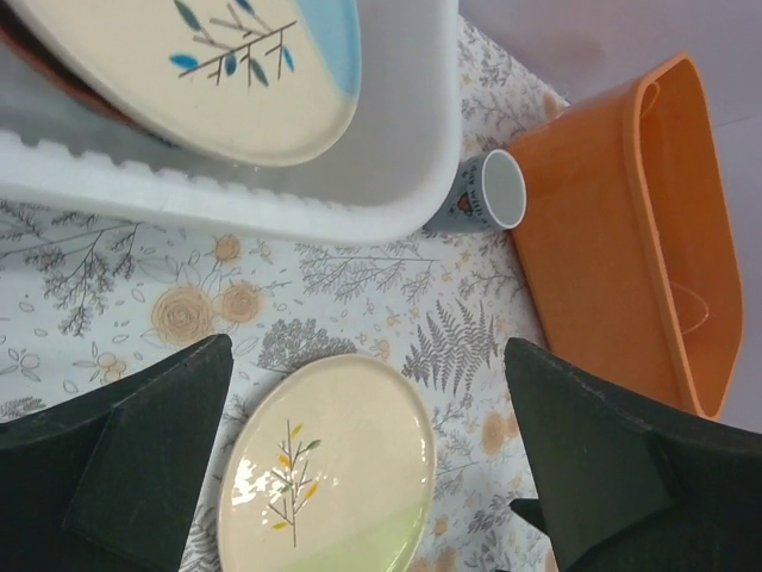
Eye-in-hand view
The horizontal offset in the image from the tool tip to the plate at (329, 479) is 3.2 cm left.
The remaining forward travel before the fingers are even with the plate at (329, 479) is 3.6 cm.
